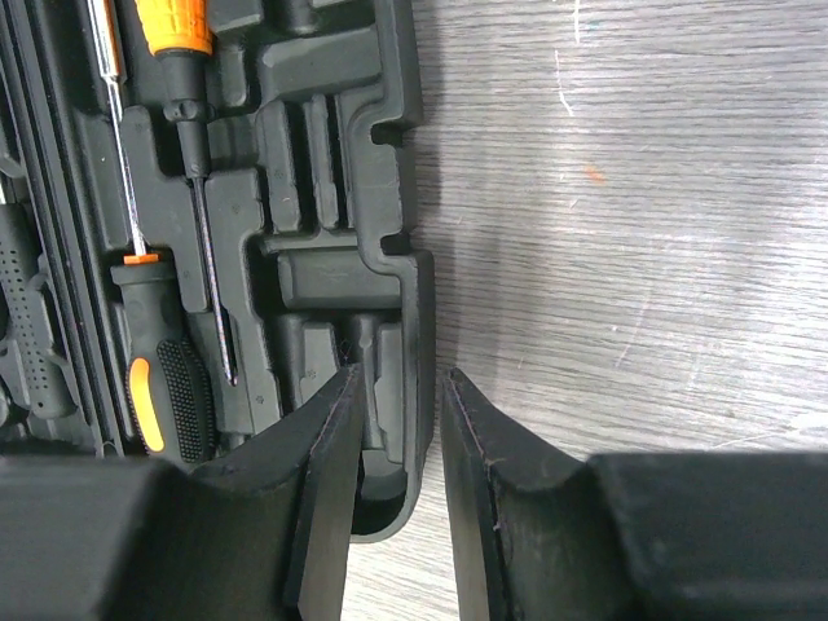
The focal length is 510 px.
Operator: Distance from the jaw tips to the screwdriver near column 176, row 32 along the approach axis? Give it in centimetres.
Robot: 9.8
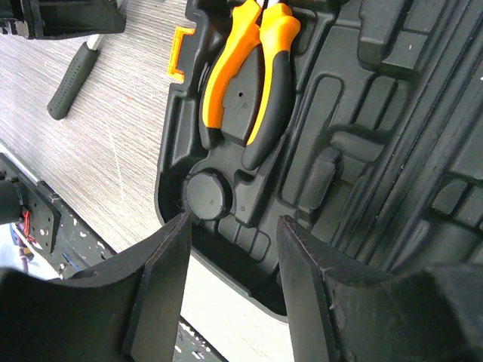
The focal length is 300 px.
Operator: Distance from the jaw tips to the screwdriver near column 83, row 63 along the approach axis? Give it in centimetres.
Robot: 20.2
